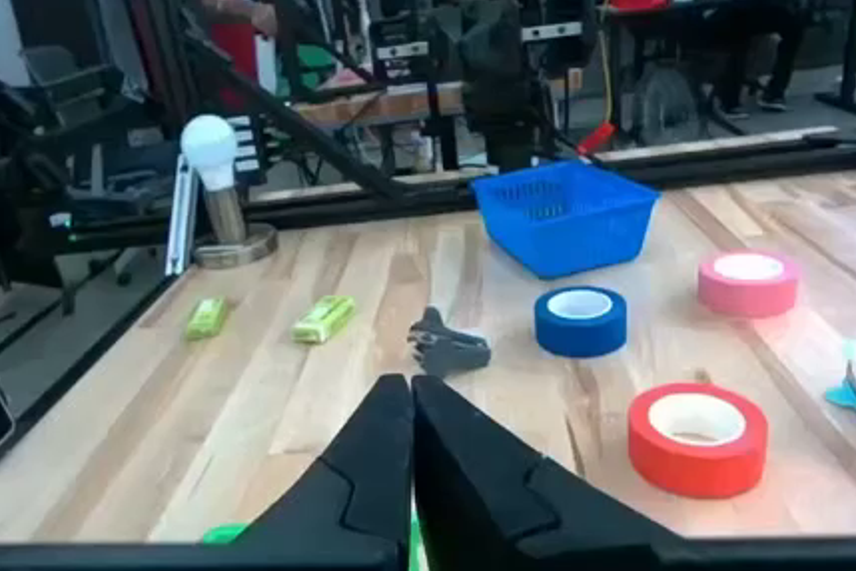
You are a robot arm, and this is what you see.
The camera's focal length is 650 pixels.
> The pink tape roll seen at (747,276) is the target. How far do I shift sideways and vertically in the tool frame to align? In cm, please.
Right: 25.3 cm, then down: 8.4 cm.
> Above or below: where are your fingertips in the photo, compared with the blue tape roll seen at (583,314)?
Below.
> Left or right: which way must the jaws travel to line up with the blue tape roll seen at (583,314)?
Right.
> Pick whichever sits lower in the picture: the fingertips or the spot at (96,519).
The spot at (96,519).
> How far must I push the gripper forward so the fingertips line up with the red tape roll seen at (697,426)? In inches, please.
7.3 in.
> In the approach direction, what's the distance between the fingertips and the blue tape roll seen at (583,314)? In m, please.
0.315 m.
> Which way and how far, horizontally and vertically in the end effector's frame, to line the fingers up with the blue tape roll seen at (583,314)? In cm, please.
Right: 14.0 cm, then down: 10.9 cm.
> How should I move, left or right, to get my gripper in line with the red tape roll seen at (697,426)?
Right.
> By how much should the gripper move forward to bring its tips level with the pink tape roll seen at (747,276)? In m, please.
0.324 m.
